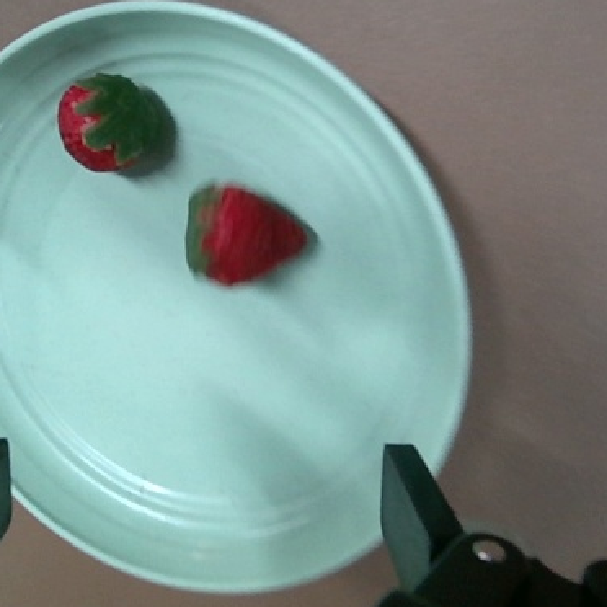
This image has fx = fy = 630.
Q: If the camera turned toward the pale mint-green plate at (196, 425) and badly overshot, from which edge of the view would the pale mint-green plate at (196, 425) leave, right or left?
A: right
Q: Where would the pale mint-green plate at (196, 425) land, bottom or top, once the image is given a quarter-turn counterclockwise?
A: bottom
